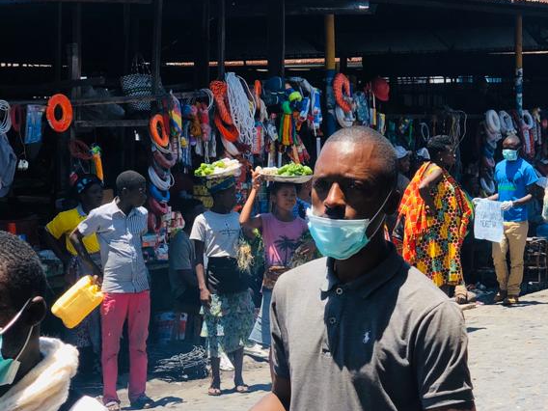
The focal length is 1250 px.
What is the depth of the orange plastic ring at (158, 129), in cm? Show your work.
Opposite edges: (157, 113), (161, 149)
Actual size ≈ 32.5 cm
Size in the image = √((161 − 157)² + (149 − 113)²) = 36 px
Distance = focal length × actual size / size in the image = 1250 × 32.5 / 36 = 1128.5 cm
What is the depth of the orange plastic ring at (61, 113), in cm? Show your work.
Opposite edges: (59, 93), (59, 133)
Actual size ≈ 33.7 cm
Size in the image = 133 − 93 = 40 px
Distance = focal length × actual size / size in the image = 1250 × 33.7 / 40 = 1053.1 cm
